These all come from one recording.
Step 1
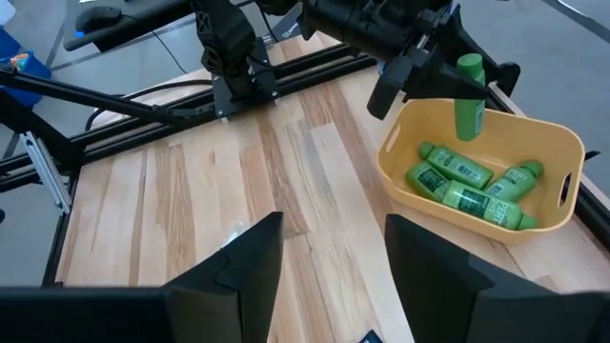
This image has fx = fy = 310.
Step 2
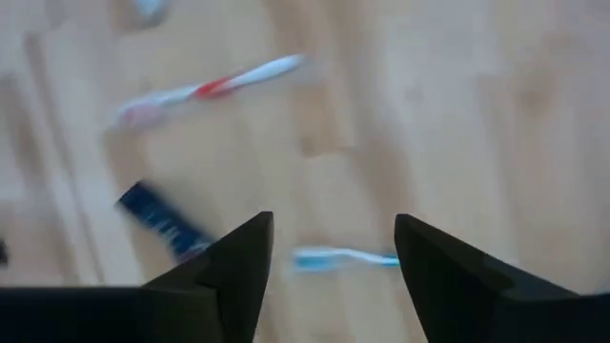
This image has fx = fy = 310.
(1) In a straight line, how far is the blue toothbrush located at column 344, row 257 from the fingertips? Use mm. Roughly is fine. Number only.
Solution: 173
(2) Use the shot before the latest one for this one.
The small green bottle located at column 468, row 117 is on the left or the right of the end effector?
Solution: right
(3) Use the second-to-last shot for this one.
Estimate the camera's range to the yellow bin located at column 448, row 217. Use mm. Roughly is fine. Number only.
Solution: 382
